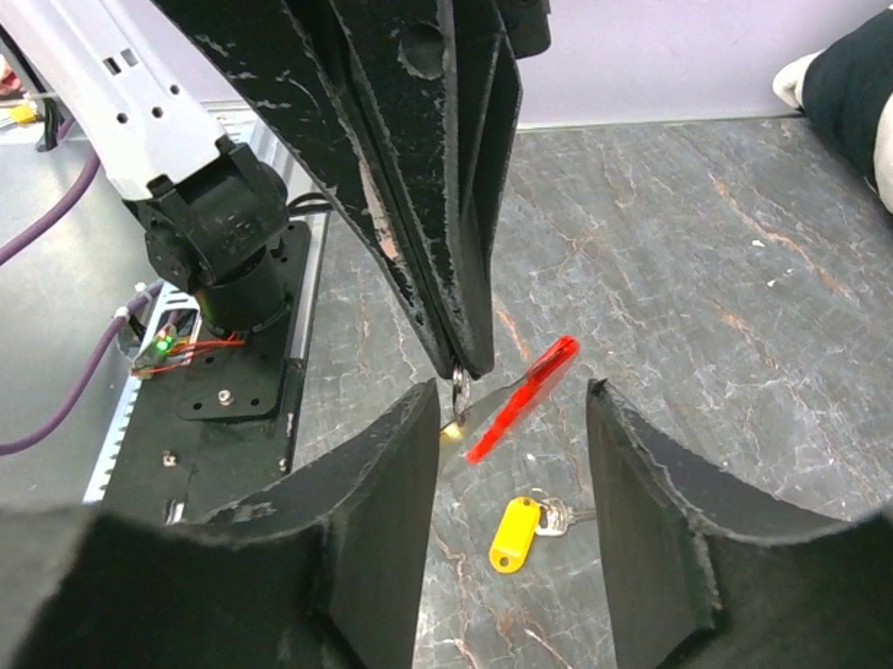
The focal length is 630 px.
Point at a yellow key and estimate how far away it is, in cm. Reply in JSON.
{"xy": [515, 532], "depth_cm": 38.7}
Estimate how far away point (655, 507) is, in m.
0.078
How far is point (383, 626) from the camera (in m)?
0.084
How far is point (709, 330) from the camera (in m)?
0.491
